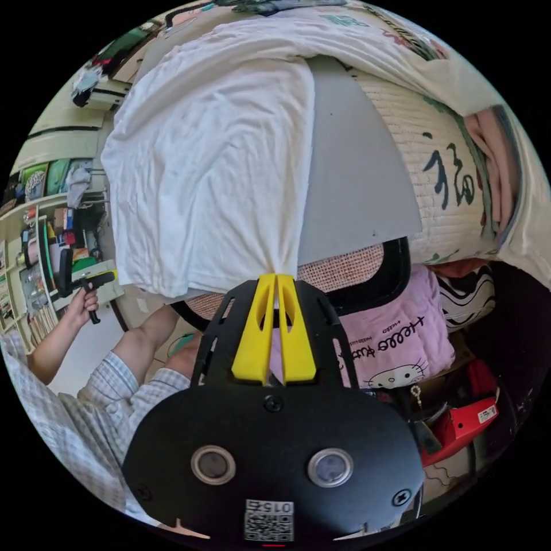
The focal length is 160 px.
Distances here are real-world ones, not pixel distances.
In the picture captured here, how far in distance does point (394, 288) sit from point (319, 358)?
0.181 metres

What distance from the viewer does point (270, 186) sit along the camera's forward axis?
0.539ft

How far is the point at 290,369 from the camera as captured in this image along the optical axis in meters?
0.060

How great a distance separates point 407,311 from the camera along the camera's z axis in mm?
367

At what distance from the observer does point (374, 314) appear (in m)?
0.408

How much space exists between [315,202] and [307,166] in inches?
1.64

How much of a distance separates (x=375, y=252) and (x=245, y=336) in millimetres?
176

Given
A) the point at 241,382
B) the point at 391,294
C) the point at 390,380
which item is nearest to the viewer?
the point at 241,382

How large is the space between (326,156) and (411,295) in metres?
0.442

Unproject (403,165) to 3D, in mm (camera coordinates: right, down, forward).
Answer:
(149, -134, 126)

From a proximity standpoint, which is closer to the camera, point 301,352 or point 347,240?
point 301,352

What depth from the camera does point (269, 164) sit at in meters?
0.155

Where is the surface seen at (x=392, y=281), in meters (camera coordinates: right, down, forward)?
(0.149, 0.003, 0.179)

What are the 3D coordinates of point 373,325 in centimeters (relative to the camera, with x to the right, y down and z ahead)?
(28.1, 13.7, 41.5)

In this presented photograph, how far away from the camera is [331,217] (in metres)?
0.163

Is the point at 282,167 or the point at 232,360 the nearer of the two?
the point at 232,360

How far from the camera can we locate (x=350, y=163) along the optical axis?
0.142 metres

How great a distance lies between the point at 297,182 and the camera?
0.153 metres

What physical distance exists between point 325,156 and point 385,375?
59.8 centimetres

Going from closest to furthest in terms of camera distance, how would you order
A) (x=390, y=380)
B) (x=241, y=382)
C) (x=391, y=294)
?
1. (x=241, y=382)
2. (x=391, y=294)
3. (x=390, y=380)

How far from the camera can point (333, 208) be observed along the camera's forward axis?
15.9 centimetres

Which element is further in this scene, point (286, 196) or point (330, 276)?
point (330, 276)

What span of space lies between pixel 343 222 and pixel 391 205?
0.201 ft
